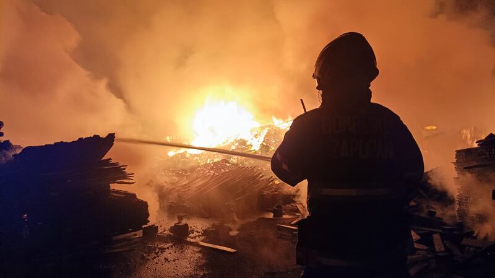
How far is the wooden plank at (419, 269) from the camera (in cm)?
493.0
